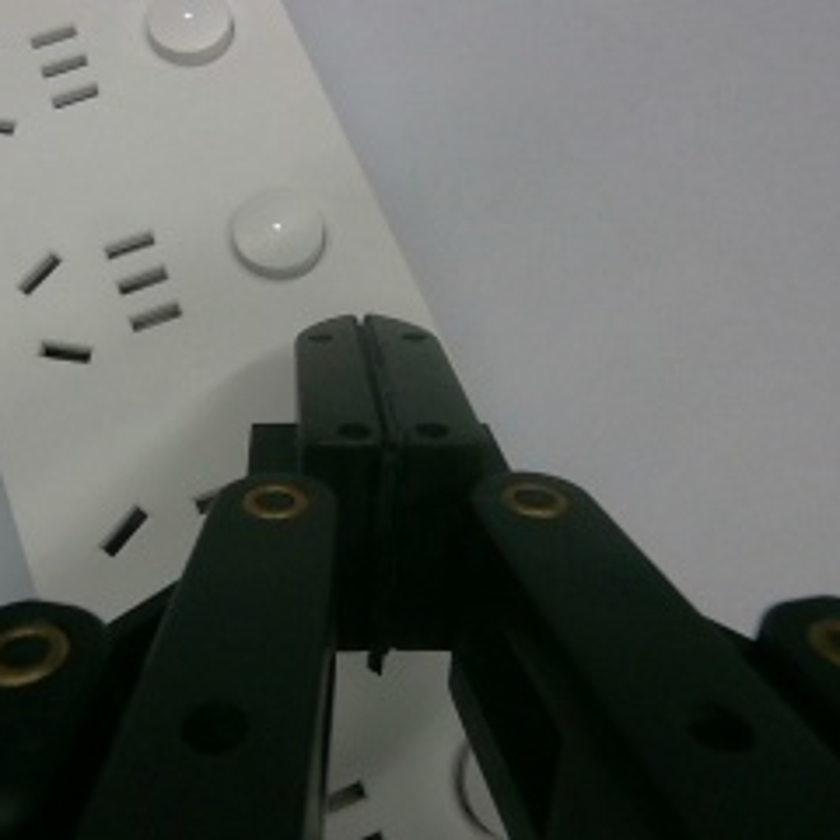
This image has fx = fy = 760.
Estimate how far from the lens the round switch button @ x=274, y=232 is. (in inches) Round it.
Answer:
5 in.
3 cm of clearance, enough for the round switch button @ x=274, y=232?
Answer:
Yes.
